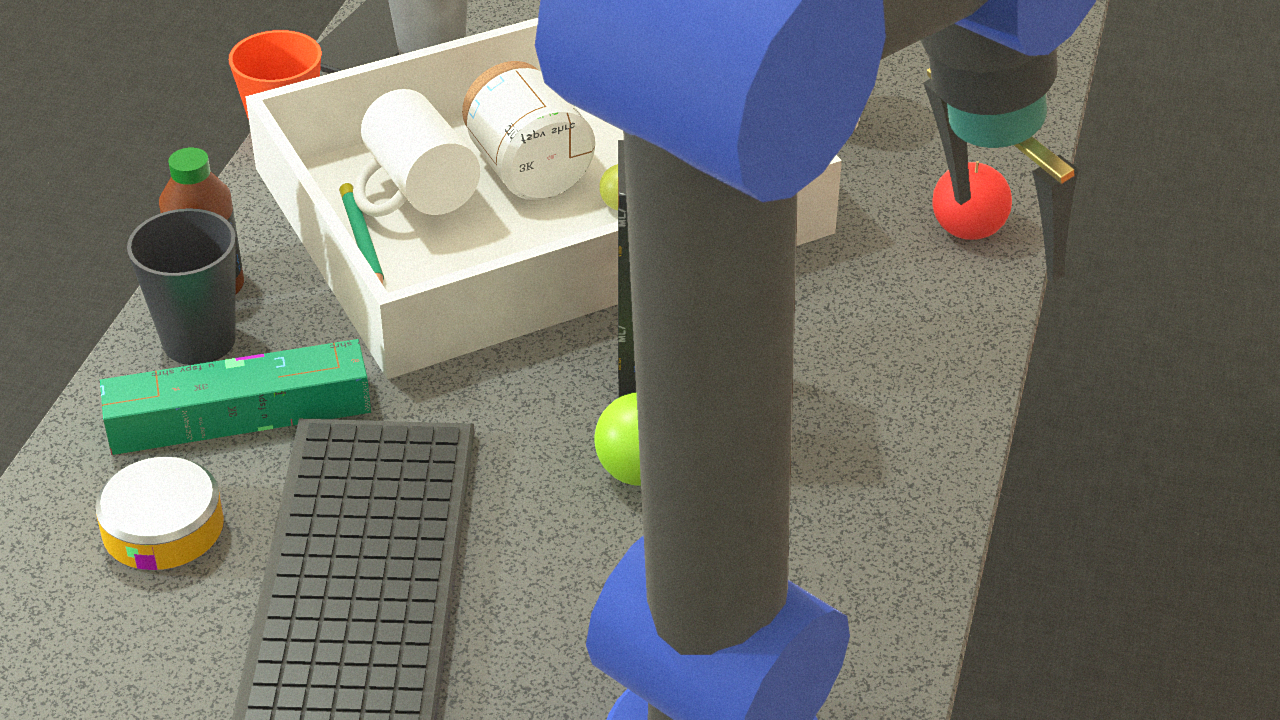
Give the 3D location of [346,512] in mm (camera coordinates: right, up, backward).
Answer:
(-207, -107, -1476)

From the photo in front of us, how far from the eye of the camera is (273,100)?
5.755 feet

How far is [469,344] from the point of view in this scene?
5.322 ft

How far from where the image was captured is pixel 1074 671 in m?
2.213

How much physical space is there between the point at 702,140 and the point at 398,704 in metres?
0.583

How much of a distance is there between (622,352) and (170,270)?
362mm

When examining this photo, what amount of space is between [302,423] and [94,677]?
25.5 cm

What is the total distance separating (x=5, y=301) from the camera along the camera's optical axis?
8.686 ft

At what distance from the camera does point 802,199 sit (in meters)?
1.697

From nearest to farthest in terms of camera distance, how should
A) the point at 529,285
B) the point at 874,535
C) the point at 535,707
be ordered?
the point at 535,707, the point at 874,535, the point at 529,285

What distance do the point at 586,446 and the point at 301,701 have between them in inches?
12.23

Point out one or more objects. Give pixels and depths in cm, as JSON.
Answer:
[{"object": "jar", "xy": [527, 131], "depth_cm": 170.8}, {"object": "mug", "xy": [415, 156], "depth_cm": 167.5}]

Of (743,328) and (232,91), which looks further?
(232,91)

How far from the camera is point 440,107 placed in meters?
1.841

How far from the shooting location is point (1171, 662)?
222.3cm

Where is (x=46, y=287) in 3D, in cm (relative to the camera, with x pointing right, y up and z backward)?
(-75.6, 9.2, -266.8)

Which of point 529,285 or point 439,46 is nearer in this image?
point 529,285

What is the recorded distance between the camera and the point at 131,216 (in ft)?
9.114
